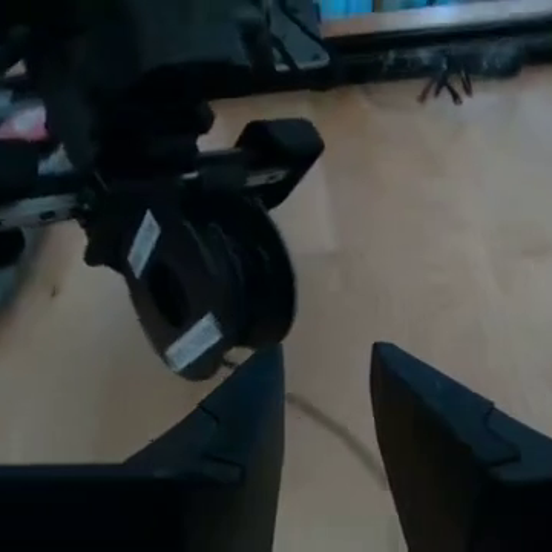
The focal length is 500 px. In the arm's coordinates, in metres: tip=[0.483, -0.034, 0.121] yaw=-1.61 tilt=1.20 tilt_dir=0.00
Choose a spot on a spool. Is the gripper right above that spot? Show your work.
Spool: at (207, 292)
Going straight down, the gripper lands: below the picture
Offset right in the picture ≈ -0.038 m
Offset up in the picture ≈ 0.054 m
Picture right, in the arm's axes = (cos(yaw), sin(yaw)) = (cos(-1.61), sin(-1.61)) = (-0.039, -0.999)
Picture up, in the arm's axes = (-sin(yaw), cos(yaw)) = (0.999, -0.039)
Move = offset right * picture right + offset up * picture up = -0.038 * (-0.039, -0.999) + 0.054 * (0.999, -0.039) = (0.055, 0.036) m
Target = tip + move = (0.483, -0.034) + (0.055, 0.036) = (0.538, 0.002) m
Length of the move = sqrt(0.055^2 + 0.036^2) = 0.066 m
Lined up (within 0.02 m)? 0.066 >= 0.02, so no
